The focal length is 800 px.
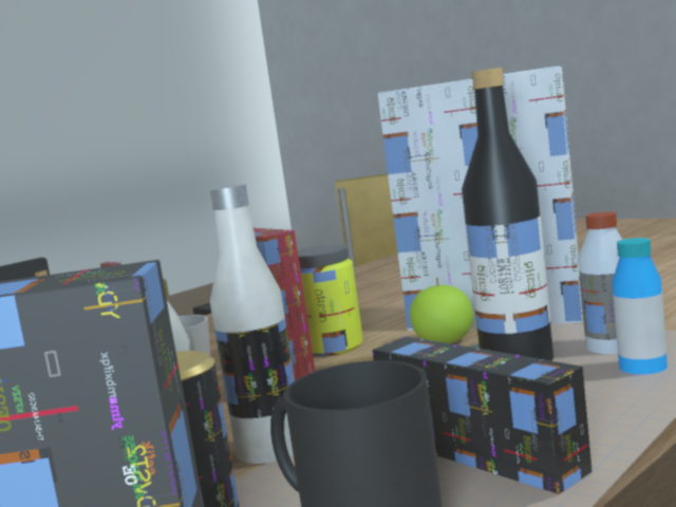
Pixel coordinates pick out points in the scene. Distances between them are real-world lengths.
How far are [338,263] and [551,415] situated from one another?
436mm

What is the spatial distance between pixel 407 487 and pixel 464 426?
0.14m

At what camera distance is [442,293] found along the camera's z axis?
91.4 centimetres

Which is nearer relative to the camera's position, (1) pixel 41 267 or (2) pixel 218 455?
(2) pixel 218 455

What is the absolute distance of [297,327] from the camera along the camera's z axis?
2.735 feet

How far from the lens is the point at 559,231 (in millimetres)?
931

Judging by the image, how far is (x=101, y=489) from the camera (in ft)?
1.36

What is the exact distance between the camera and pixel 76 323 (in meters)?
0.40

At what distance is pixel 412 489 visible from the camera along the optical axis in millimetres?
479

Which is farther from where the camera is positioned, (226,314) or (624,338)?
(624,338)

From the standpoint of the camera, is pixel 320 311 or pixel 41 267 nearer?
pixel 320 311

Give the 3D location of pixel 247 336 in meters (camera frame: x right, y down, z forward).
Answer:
(-0.074, 0.068, 0.653)

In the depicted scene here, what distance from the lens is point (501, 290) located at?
798 millimetres

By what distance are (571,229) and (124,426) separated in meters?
0.65

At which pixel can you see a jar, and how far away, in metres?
[331,299], 0.936 metres

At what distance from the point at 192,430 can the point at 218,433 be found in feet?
0.07

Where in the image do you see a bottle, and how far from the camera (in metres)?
(504, 233), 0.785 metres

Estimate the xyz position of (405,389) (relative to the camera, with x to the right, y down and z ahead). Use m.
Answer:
(0.045, 0.091, 0.536)

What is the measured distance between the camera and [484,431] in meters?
0.59
